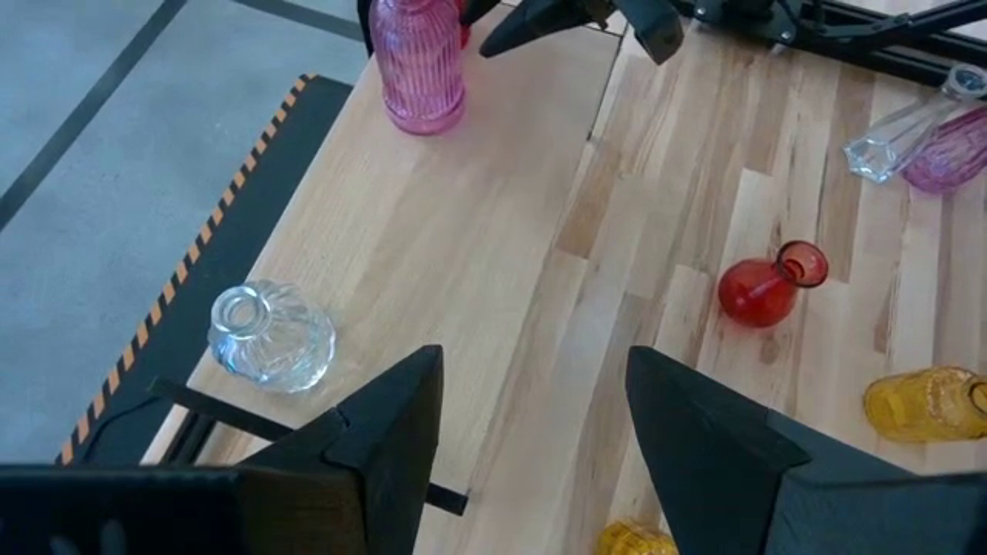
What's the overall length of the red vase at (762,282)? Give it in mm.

Maybe 100 millimeters.

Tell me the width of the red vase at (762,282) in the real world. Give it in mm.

My estimate is 55 millimeters.

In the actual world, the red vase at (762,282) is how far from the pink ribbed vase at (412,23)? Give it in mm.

That's roughly 363 millimeters.

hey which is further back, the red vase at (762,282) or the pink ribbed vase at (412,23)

The red vase is the more distant one.

